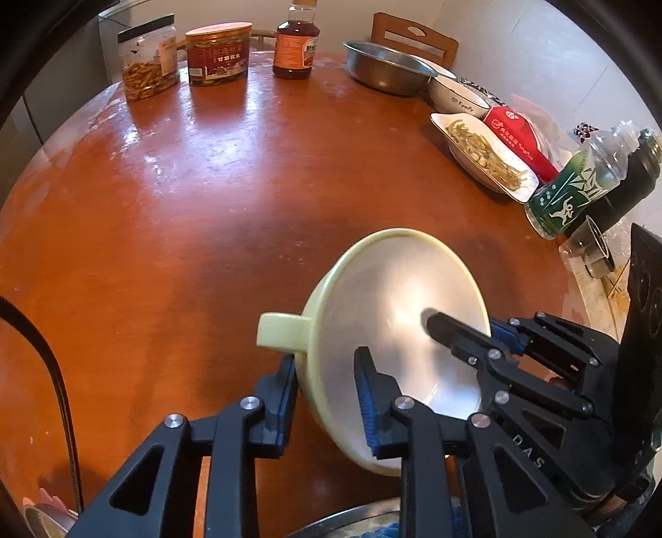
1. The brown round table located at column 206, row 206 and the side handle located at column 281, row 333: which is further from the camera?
The brown round table.
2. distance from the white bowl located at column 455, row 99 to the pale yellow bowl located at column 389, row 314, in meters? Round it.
Around 0.37 m.
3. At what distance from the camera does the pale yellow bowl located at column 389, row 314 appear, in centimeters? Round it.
Around 15 cm.
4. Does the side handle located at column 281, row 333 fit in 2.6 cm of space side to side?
Yes.
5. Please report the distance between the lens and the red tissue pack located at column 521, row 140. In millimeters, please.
Around 255 mm.
